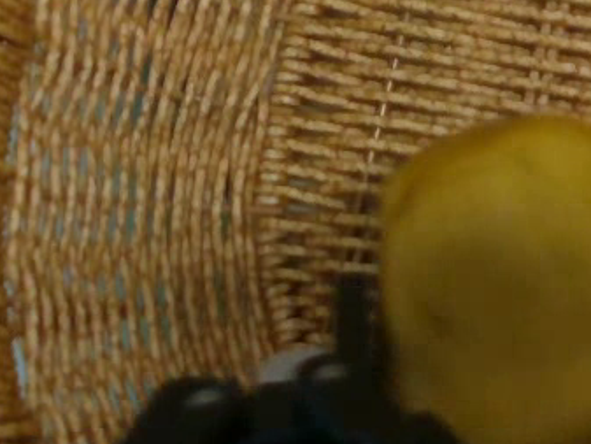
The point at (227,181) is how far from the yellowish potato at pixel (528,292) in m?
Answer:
0.094
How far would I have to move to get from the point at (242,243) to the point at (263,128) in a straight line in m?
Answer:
0.027
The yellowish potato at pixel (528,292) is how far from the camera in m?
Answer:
0.169
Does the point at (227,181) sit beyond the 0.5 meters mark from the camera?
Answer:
Nope
